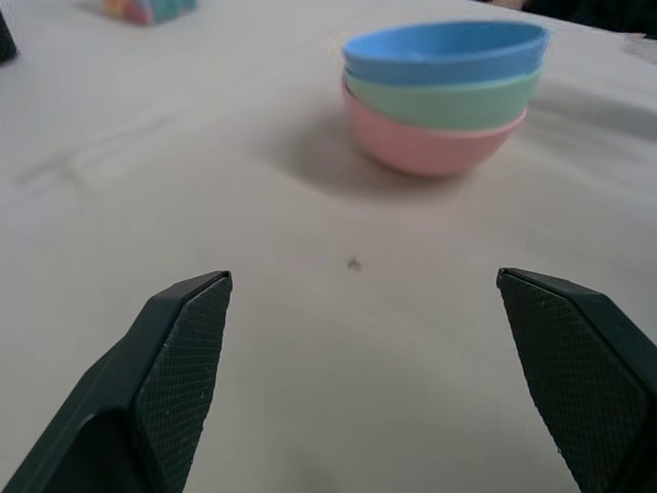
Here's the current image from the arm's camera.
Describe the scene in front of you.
My two dark, textured gripper jaws are open above a pale, whitish surface. Beyond them is a stack of three bowls, with blue on top, mint green in the middle and pink at the bottom. A multicoloured object is partly visible at the top left, and the background is slightly blurry.
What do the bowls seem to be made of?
Smooth plastic, it seems
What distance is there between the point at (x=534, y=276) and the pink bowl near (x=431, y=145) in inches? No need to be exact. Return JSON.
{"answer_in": 7}
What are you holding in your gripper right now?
Nothing; the jaws are open and empty
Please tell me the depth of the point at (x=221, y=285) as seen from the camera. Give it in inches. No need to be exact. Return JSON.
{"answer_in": 4}
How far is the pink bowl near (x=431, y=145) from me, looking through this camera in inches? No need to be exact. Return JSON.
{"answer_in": 10}
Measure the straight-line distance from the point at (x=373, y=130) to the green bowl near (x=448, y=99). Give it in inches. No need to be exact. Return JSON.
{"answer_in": 2}
